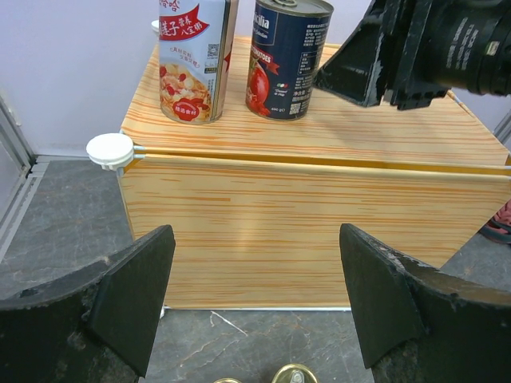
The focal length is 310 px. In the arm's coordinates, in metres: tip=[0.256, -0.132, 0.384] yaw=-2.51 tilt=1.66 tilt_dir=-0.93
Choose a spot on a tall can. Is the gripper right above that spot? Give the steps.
Tall can: at (290, 27)
Where the gripper would land: below the picture
Gap right in the picture ≈ 0.027 m
Gap up in the picture ≈ 0.205 m
Picture right, in the arm's axes = (cos(yaw), sin(yaw)) = (cos(-2.51), sin(-2.51)) = (-0.807, -0.590)
Picture up, in the arm's axes = (-sin(yaw), cos(yaw)) = (0.590, -0.807)
Move = gap right * picture right + gap up * picture up = 0.027 * (-0.807, -0.590) + 0.205 * (0.590, -0.807) = (0.099, -0.181) m
Target = tip + move = (0.256, -0.132) + (0.099, -0.181) = (0.355, -0.313) m
Length of the move = sqrt(0.099^2 + (-0.181)^2) = 0.206 m
Lined up (within 0.02 m)? 0.206 >= 0.02, so no
